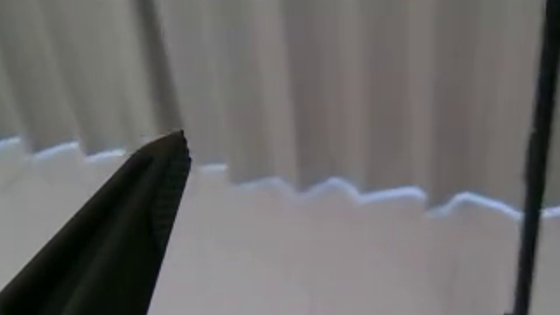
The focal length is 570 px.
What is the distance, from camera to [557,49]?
0.585m

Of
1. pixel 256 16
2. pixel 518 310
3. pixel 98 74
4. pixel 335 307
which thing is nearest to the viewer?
pixel 518 310

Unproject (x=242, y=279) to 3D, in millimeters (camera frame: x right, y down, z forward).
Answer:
(-76, 265, 1259)

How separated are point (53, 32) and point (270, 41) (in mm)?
672

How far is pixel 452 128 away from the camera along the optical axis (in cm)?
134.3

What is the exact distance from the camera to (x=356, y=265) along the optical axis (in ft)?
4.119

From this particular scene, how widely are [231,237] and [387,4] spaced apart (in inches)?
25.88

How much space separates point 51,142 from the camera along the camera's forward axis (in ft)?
6.193

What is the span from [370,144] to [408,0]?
37.1 cm

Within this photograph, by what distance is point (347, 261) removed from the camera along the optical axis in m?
1.271

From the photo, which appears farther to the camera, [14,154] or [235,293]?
[14,154]

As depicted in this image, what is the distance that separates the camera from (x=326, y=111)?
1.466 m

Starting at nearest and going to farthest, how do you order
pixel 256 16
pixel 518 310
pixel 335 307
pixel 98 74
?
pixel 518 310, pixel 335 307, pixel 256 16, pixel 98 74

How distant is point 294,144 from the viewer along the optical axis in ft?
4.891

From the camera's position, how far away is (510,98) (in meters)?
1.271

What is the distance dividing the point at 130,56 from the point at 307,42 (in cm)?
51.0

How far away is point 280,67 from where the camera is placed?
1413mm

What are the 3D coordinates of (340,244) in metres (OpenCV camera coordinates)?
(0.145, 0.202, 1.319)

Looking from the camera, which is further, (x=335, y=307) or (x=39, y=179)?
(x=39, y=179)

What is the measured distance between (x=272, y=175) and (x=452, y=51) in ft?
1.979

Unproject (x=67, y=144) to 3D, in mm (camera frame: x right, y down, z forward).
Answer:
(-649, -40, 1875)

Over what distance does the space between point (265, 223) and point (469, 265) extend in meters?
0.506

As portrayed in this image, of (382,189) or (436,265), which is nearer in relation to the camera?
(436,265)
